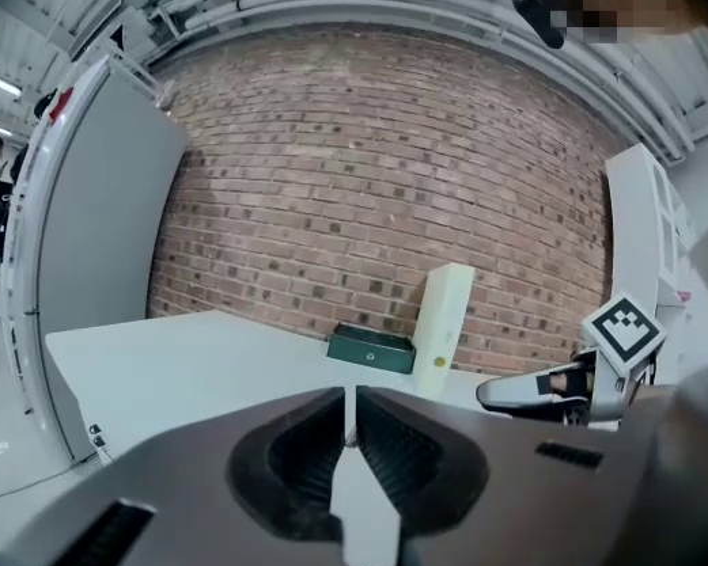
Depth-wise, of pixel <286, 406> and pixel <411, 303>, the nearer is pixel <286, 406>.
The estimated depth of pixel <366, 182> from the camera is 0.717 m.
The distance between the lens and pixel <290, 114> is 0.738 m.
The z-distance from the camera to pixel <175, 306> is 0.751 m.
The distance from the camera to pixel <283, 255> comes out to 0.729 m.
Looking through the camera, pixel <249, 181> is about 0.742 m away.
